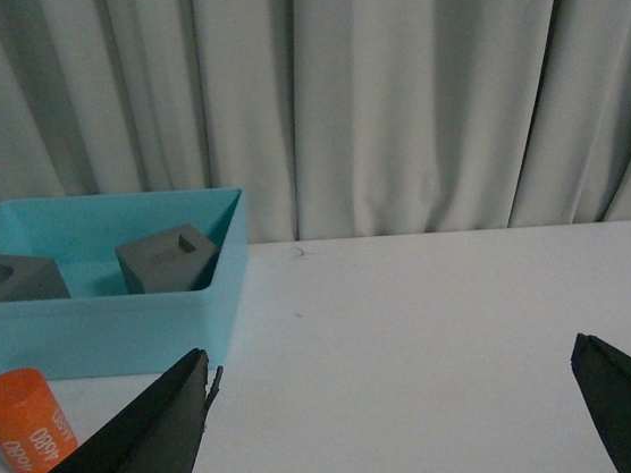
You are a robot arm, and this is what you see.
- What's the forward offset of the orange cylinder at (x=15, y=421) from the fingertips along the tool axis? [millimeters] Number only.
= 138
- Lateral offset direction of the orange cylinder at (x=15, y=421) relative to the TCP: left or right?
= left
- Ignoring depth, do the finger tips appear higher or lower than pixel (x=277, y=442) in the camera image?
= higher
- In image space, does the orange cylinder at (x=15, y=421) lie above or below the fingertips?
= below
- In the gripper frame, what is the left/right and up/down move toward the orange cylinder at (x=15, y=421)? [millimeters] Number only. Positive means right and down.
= [-237, 194]
